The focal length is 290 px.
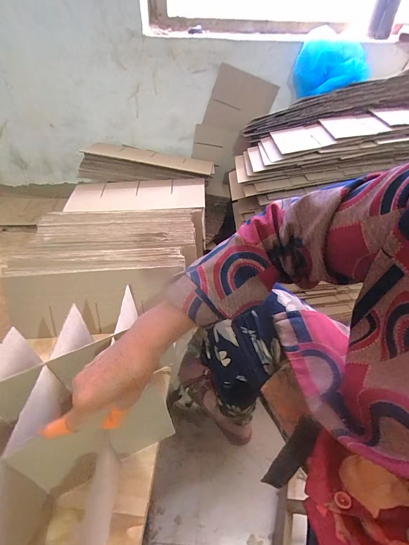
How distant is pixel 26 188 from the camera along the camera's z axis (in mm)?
939

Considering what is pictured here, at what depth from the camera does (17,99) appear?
0.752 meters

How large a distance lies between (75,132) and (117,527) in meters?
0.896

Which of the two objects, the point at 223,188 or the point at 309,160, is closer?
the point at 309,160

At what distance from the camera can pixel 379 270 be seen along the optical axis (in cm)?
24.5

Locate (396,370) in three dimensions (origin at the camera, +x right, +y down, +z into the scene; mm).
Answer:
(153, 78, 228)

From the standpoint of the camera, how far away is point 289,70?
765 millimetres

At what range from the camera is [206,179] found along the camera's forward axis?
771 mm

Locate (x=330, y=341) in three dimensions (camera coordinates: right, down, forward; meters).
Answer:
(0.181, 0.100, 0.411)

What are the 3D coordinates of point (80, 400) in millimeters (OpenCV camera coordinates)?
(-120, 124, 277)

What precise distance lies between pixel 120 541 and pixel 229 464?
405 millimetres

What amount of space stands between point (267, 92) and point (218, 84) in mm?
136

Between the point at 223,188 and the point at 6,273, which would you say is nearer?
the point at 6,273

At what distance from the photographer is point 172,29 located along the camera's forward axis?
2.467ft

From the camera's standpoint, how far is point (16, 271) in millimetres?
542

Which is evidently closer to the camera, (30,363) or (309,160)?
(30,363)

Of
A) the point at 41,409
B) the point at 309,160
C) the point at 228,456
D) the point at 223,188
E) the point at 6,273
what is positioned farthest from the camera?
the point at 223,188

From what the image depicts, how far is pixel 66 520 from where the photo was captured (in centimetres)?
36.4

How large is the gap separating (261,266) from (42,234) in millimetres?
516

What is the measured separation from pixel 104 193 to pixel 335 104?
0.606 meters

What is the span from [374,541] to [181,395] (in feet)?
1.822

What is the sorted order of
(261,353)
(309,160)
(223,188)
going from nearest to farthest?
1. (261,353)
2. (309,160)
3. (223,188)

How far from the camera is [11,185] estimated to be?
3.071 feet
